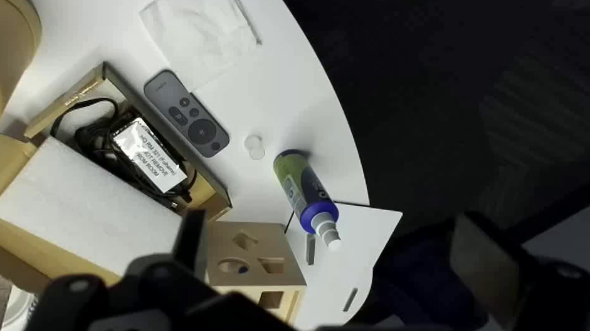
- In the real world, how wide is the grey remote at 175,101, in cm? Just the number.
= 4.7
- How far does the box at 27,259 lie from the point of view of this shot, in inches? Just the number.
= 23.0
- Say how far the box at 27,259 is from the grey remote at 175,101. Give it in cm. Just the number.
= 27.6
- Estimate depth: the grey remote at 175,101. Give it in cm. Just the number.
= 59.9
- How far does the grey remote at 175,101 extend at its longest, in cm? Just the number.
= 13.8
